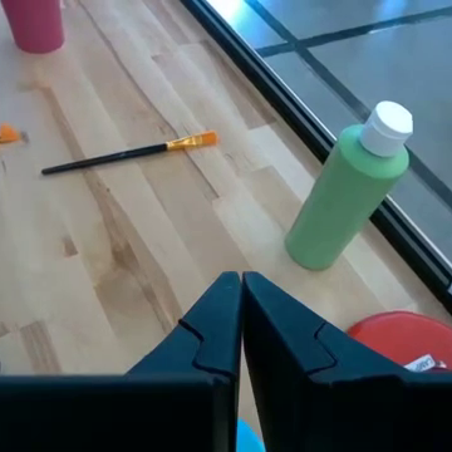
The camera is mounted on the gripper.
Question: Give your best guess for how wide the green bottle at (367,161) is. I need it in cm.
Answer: 4.6 centimetres

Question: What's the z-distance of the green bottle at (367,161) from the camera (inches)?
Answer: 10.5 inches

